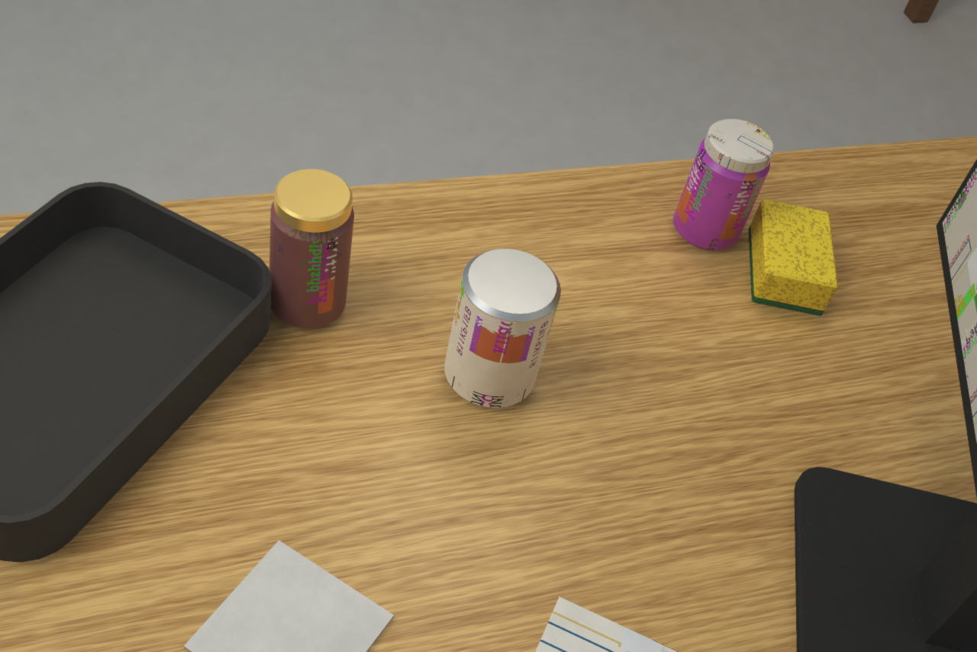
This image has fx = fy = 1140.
Determine whether the tile near x=291, y=611 or the spot at pixel x=610, y=156 is closer to the camera.
(A) the tile near x=291, y=611 (B) the spot at pixel x=610, y=156
(A) the tile near x=291, y=611
The jar near x=723, y=184 vs the can near x=501, y=327, which is nearer the lens?
(A) the can (B) the jar
(A) the can
Tell me how far into the scene the spot at pixel x=583, y=139 sits, measured from the camera.
(A) 219.6 cm (B) 418.6 cm
(A) 219.6 cm
Which is at less depth: the spot at pixel x=679, y=135 or the spot at pixel x=233, y=323?
(A) the spot at pixel x=679, y=135 (B) the spot at pixel x=233, y=323
(B) the spot at pixel x=233, y=323
What distance separates the spot at pixel x=610, y=156 from the can near x=501, y=327?
(A) 140.6 cm (B) 99.1 cm
(A) 140.6 cm
How much is the distance from the tile near x=291, y=611 to the jar near x=723, y=184?
(A) 110.7 cm (B) 52.0 cm
(B) 52.0 cm
Between the spot at pixel x=836, y=612 and the spot at pixel x=367, y=239, which is at greater depth?
(A) the spot at pixel x=367, y=239 (B) the spot at pixel x=836, y=612
(A) the spot at pixel x=367, y=239
